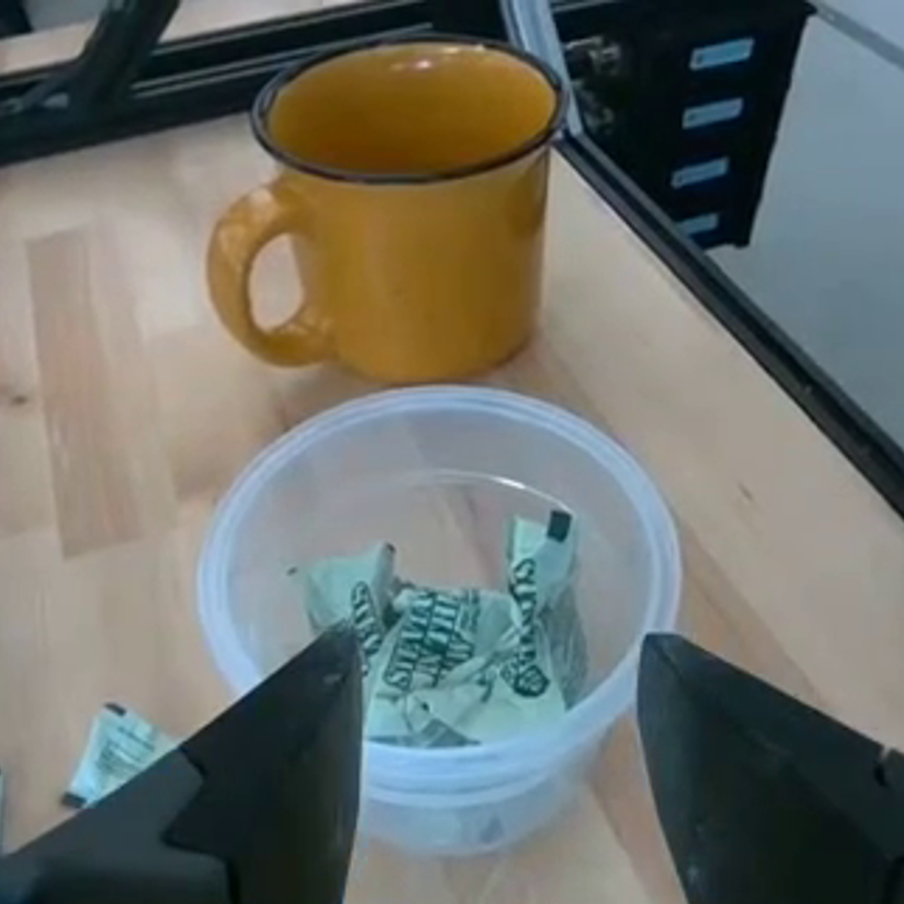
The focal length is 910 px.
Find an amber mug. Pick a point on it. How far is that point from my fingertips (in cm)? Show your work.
Where the fingertips would meet: at (505, 673), depth ≈ 11.0 cm
Amber mug: at (402, 127), depth ≈ 35.8 cm
Forward = object depth - fingertip depth = 35.8 - 11.0 = 24.8 cm
Right of the fingertips ≈ -1.7 cm
Down from the fingertips ≈ -17.2 cm
Total distance = √(forward² + right² + down²) = √(24.8² + (-1.7)² + (-17.2)²) = 30.2 cm
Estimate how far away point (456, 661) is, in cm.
21.1
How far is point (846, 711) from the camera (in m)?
0.262
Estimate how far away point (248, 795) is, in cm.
6.7
